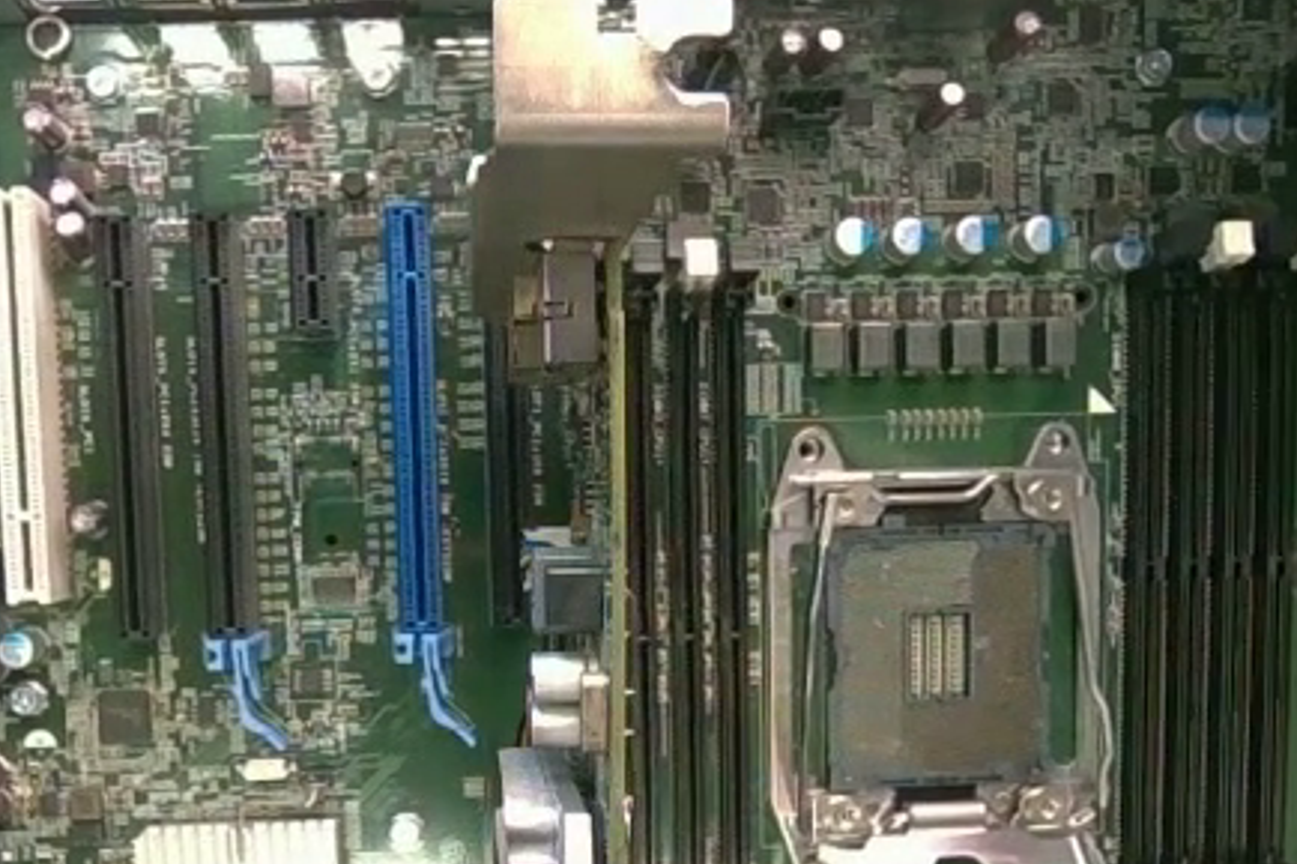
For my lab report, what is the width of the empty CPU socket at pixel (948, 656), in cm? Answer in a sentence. The width of the empty CPU socket at pixel (948, 656) is 7.6 cm.
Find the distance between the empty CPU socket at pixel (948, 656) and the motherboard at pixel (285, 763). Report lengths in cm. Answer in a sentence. The actual distance between the empty CPU socket at pixel (948, 656) and the motherboard at pixel (285, 763) is close to 15.3 cm.
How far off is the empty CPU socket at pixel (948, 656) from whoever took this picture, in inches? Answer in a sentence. The empty CPU socket at pixel (948, 656) lies at roughly 10.6 in from the camera.
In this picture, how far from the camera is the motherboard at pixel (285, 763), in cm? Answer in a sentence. From where the picture was taken, the motherboard at pixel (285, 763) is about 26.5 cm away.
